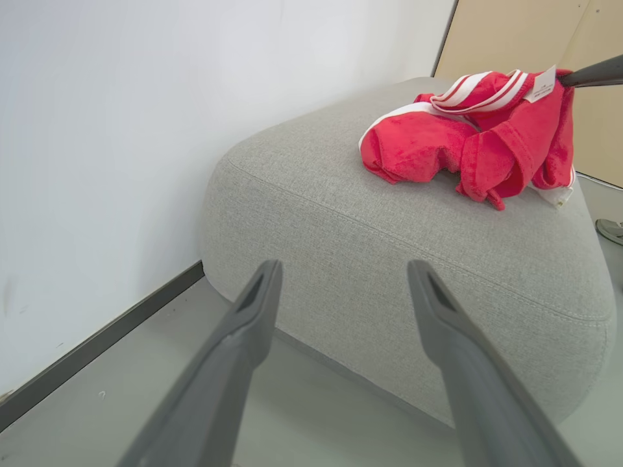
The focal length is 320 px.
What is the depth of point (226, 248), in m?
0.415
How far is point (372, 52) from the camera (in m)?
0.872
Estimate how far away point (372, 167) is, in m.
0.376
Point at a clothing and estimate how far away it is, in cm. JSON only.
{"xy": [474, 137], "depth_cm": 33.7}
